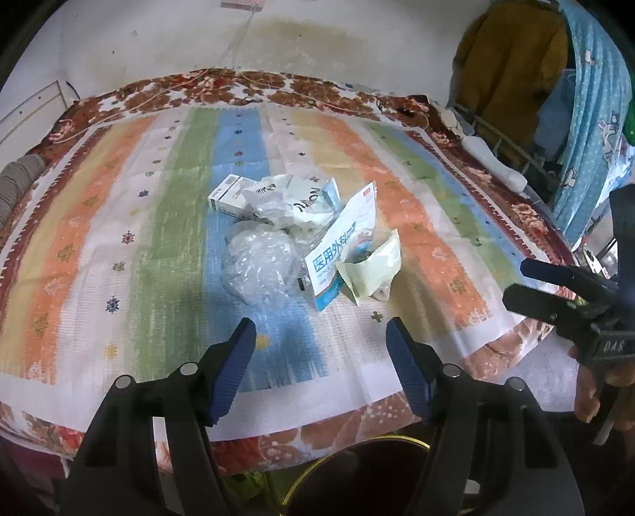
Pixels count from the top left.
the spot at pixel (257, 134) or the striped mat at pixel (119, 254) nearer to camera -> Measured from the camera, the closer of the spot at pixel (257, 134) and the striped mat at pixel (119, 254) is the striped mat at pixel (119, 254).
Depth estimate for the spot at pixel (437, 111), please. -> The camera's distance to the spot at pixel (437, 111) comes out to 1007 mm.
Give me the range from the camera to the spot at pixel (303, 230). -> The range from the camera to the spot at pixel (303, 230) is 253 mm.
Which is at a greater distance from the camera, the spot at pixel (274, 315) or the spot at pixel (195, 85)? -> Of the two, the spot at pixel (274, 315) and the spot at pixel (195, 85), the farther is the spot at pixel (195, 85).
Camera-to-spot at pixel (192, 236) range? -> The depth of the spot at pixel (192, 236) is 308 mm.
